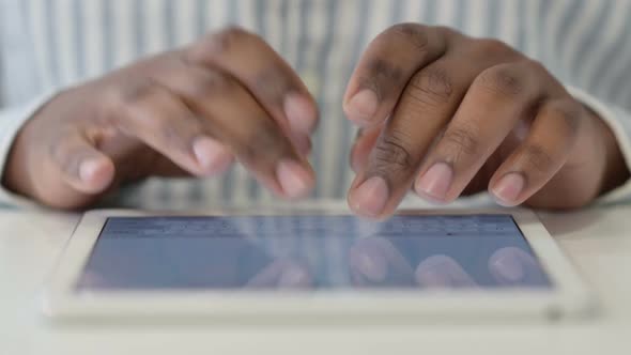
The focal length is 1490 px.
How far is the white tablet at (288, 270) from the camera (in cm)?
60.0
